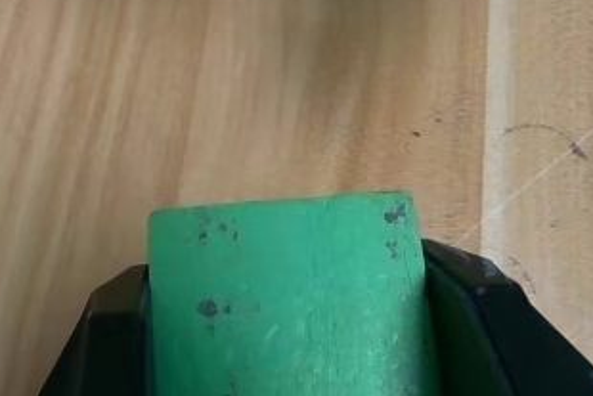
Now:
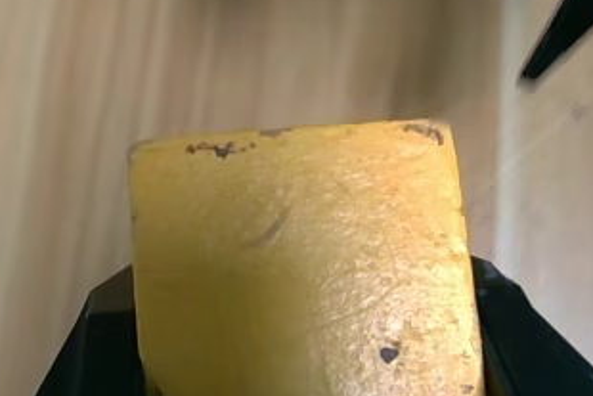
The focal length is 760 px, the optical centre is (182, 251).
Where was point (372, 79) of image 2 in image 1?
[332, 95]
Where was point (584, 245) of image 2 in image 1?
[588, 313]
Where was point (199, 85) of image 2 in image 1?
[117, 87]
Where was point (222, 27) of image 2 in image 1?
[151, 21]
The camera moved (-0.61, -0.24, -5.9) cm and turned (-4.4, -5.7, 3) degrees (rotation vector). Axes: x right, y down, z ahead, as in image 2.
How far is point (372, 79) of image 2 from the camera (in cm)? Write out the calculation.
In image 1: (332, 95)
Lens distortion: small
With the camera's turn undone = (332, 95) rotated by (4.4, 5.7, -3) degrees = (406, 18)
Shift in y = 18 − 79 = -61 px
Pixels from centre = 18 − 251 = -233 px
Depth = (focal length × move down − pixels from centre × move ahead) / shift = (760 × (-0.24) − (-233) × (-5.9)) / (-61) = (-182.4 − 1374.7) / (-61) = -1557.1 / (-61) = 25.5 cm
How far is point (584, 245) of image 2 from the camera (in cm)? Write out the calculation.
In image 1: (588, 313)
Lens distortion: small
With the camera's turn undone = (588, 313) rotated by (4.4, 5.7, -3) degrees = (691, 232)
Shift in x = 691 − 584 = 107 px
Pixels from centre = 691 − 182 = 509 px
Depth = (focal length × move right − pixels from centre × move ahead) / shift = (760 × (-0.61) − 509 × (-5.9)) / 107 = (-463.6 − (-3003.1)) / 107 = 2539.5 / 107 = 23.7 cm
